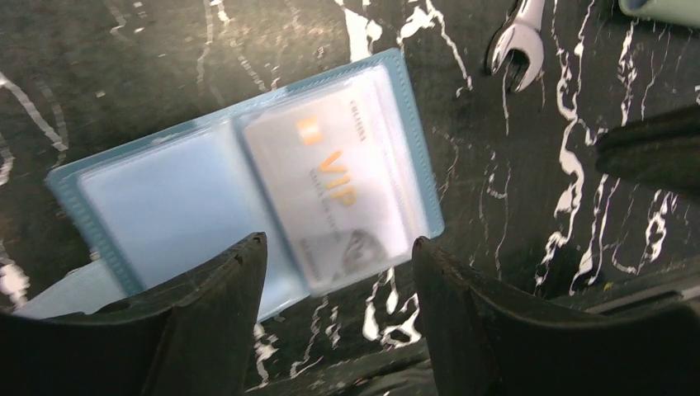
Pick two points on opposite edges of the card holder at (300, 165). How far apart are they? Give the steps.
Actual size ≈ 15.6 cm
Edge pixels: (106, 262), (425, 148)
Apparent size = sqrt((425 - 106)^2 + (262 - 148)^2) = 339 px
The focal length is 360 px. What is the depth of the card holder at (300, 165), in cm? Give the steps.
Distance from the camera = focal length * actual size / apparent size = 360 * 15.6 / 339 = 16.6 cm
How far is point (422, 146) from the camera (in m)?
0.186
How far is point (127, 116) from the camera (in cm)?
14.6
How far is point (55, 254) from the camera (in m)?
0.150
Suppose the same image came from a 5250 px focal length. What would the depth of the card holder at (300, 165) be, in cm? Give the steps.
Distance from the camera = focal length * actual size / apparent size = 5250 * 15.6 / 339 = 241.6 cm
